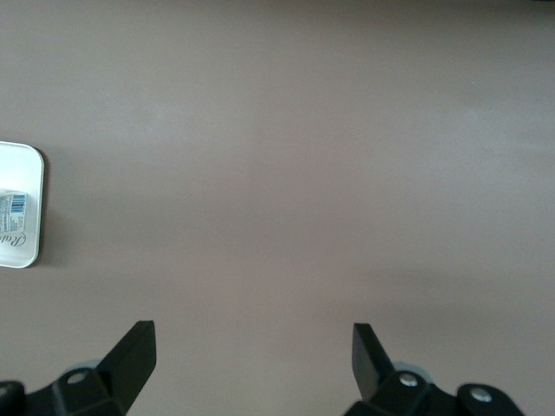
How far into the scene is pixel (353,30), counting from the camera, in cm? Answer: 55 cm
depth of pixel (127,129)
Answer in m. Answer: 0.58 m
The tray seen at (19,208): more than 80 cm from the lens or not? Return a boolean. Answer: False
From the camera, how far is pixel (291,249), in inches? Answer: 23 in
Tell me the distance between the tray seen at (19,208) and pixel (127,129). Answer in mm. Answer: 233 mm
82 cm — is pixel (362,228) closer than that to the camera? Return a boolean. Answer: True
